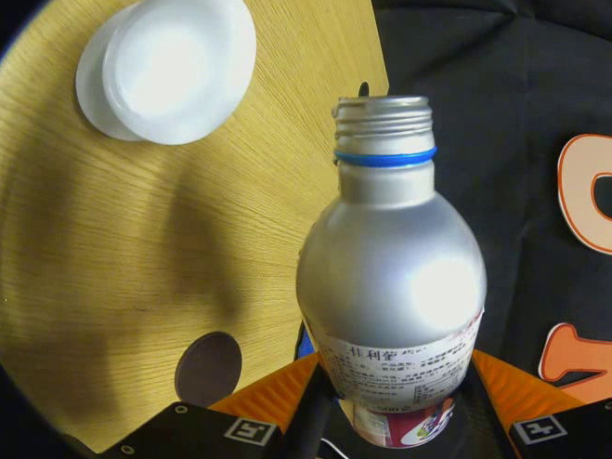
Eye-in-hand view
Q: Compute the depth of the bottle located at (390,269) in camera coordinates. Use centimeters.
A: 6.6 centimeters
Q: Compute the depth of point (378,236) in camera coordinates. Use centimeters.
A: 6.8 centimeters
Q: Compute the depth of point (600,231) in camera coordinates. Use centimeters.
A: 28.7 centimeters
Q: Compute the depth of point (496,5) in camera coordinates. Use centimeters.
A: 33.0 centimeters
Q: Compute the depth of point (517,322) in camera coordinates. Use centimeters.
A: 32.7 centimeters
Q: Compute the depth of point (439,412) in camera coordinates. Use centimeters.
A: 9.4 centimeters
